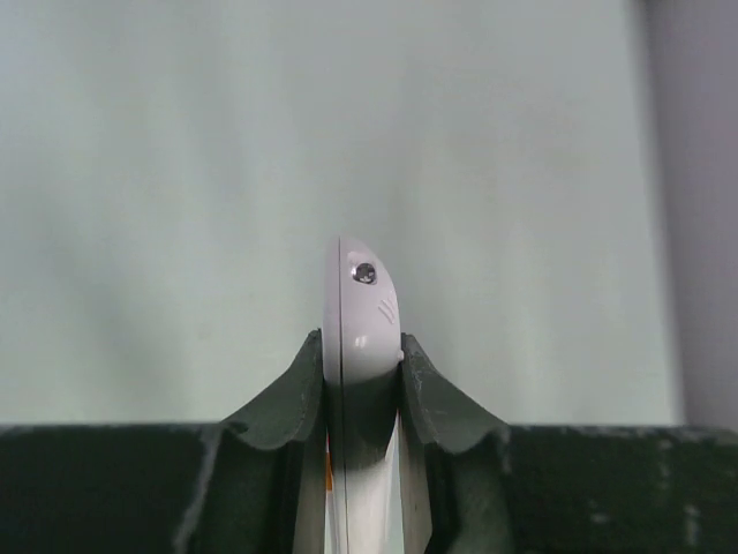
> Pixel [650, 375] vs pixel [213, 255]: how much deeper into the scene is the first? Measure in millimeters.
about 316 mm
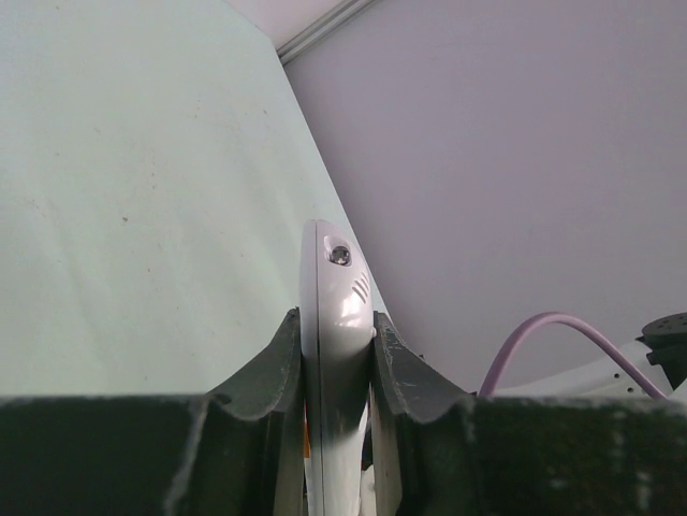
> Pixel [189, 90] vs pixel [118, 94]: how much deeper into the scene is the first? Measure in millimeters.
about 114 mm
